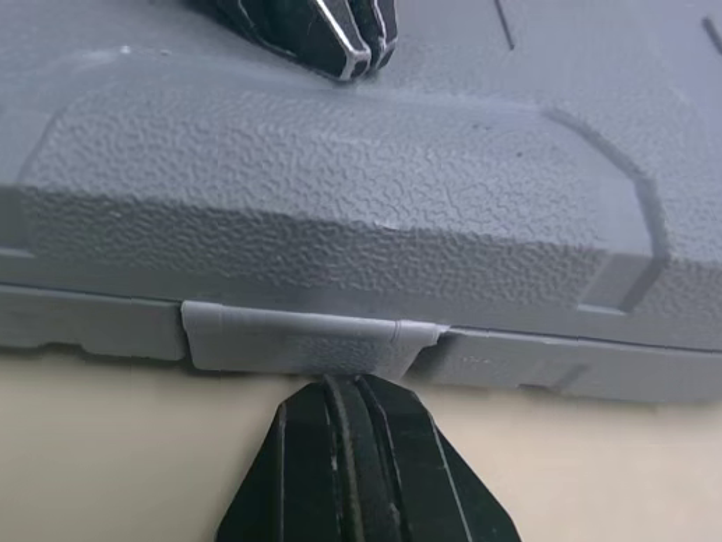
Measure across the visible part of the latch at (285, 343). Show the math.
Real span ≈ 3.6 cm
Opposite edges: (186, 334), (417, 355)
Span in the image = sqrt((417 - 186)^2 + (355 - 334)^2) = 232 px
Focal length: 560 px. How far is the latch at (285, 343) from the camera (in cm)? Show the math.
Distance from the camera = focal length * real span / span in the image = 560 * 3.6 / 232 = 8.7 cm
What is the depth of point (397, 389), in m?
0.081
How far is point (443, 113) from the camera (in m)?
0.081
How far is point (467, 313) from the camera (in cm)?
8.0
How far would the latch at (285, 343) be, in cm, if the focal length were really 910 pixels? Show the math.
Distance from the camera = focal length * real span / span in the image = 910 * 3.6 / 232 = 14.1 cm
